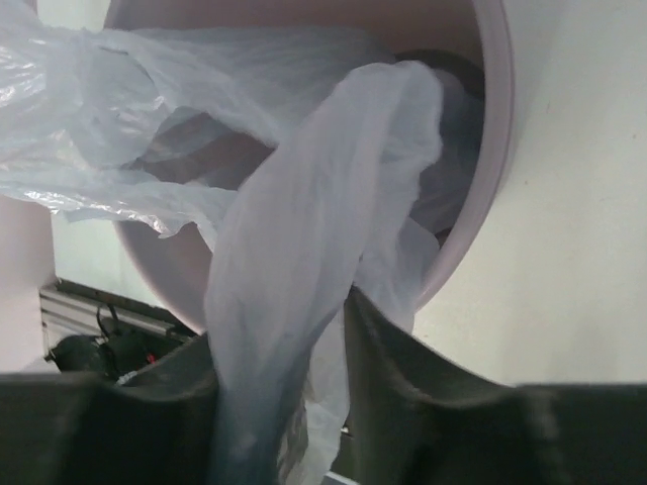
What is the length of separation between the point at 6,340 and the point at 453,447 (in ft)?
3.27

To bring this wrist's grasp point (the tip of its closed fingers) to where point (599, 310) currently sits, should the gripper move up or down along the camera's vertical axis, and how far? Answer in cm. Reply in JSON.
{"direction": "down", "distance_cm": 4.3}

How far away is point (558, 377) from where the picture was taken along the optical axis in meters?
0.41

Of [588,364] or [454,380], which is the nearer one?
[454,380]

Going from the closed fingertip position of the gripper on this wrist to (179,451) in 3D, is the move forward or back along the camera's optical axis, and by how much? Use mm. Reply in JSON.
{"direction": "back", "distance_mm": 98}

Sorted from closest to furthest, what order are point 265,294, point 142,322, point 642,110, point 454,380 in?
point 454,380
point 265,294
point 642,110
point 142,322

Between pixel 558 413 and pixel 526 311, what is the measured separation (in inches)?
16.77

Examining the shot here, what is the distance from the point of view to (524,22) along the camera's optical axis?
0.38 meters

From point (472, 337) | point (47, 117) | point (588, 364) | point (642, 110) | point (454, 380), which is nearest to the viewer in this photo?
point (454, 380)

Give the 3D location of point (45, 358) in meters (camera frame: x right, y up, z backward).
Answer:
(-0.387, -0.161, -0.591)

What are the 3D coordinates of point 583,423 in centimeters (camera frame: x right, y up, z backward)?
(1.8, -1.3, -3.1)

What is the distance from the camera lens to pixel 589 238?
15.07 inches

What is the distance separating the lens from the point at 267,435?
0.10m

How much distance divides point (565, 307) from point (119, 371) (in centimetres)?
59.5

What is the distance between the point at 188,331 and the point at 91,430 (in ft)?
2.18

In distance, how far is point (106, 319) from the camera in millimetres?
738

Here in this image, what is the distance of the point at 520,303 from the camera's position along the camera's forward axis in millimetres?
418

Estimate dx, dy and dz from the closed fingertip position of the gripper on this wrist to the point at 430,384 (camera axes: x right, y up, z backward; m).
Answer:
(0.023, -0.006, 0.079)

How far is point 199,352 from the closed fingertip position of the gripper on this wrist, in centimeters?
6.4

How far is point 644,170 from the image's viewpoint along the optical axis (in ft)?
1.17

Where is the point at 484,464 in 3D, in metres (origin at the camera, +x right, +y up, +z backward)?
(0.014, -0.019, -0.037)

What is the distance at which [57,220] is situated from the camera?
78.7cm

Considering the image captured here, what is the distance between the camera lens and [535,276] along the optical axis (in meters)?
0.41

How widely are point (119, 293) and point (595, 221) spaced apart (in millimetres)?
682

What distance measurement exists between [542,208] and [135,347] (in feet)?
1.96

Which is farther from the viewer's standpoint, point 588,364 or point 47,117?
point 588,364

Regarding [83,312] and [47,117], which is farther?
[83,312]
